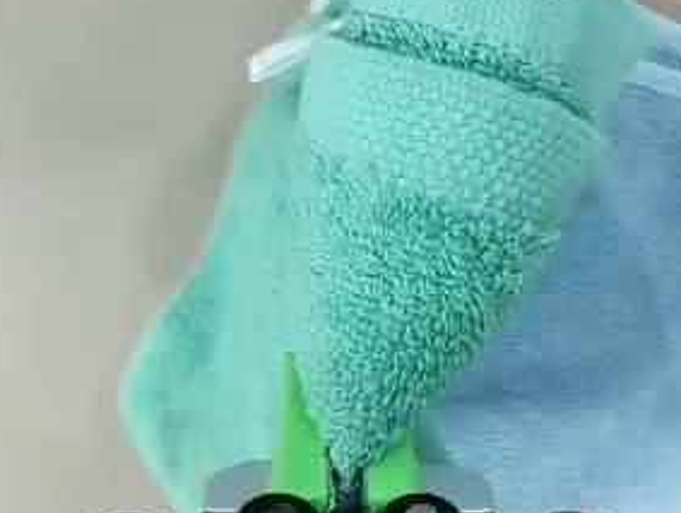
Answer this for the image: point <643, 480> closer to the camera than the green towel at <427, 167>? (yes/no)

no

Nearer to camera: point <446, 364>, or point <506, 468>?

point <446, 364>

Depth to point <658, 25>, please. Answer in centimetres.

25.4

Say whether point <42, 189> is located less than 60 cm from the camera that shot this. (yes/no)

yes

how far away is point <658, 25> from the green towel at <427, 167>
Answer in centimetres.

16.8

Which is further into the scene, point <456, 251> or point <51, 434>?

point <51, 434>

How far is point <51, 434> from point <456, 251> in centimetres?

30.4

